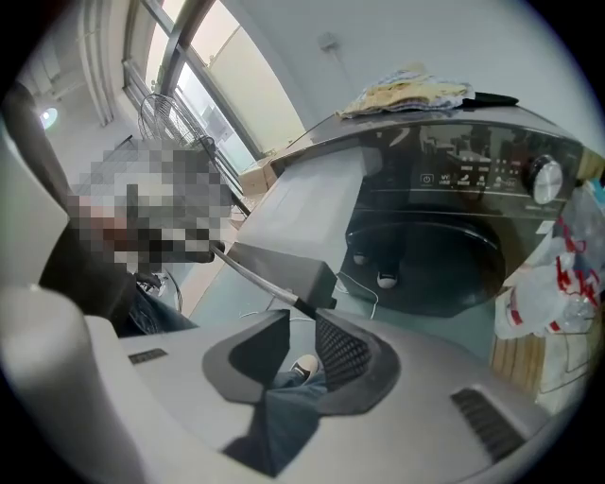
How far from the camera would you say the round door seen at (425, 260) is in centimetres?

~26 centimetres

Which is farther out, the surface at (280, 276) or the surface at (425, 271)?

The surface at (425, 271)

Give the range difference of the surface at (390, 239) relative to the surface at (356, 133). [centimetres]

~10 centimetres

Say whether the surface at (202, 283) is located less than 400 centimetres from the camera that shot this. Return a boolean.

True

